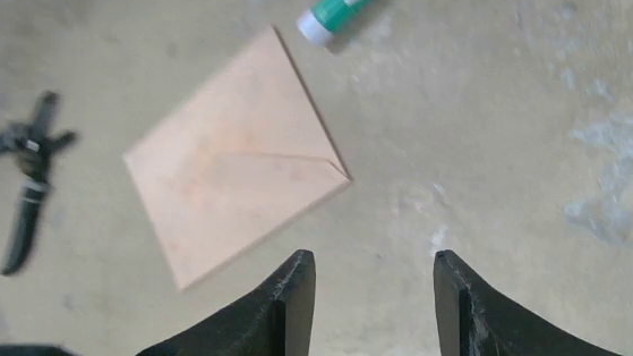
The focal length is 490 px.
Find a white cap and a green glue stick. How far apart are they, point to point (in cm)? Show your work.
White cap: pixel (311, 28), depth ~ 27.7 cm
Green glue stick: pixel (339, 2), depth ~ 26.6 cm
Offset in the image plane ~ 1.9 cm
Depth offset = 27.7 - 26.6 = 1.1 cm
Total distance = sqrt(offset in the image plane**2 + depth offset**2) = sqrt(1.9**2 + 1.1**2) = 2.2 cm
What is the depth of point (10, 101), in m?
0.442
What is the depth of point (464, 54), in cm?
25.5
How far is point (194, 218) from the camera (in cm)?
34.2
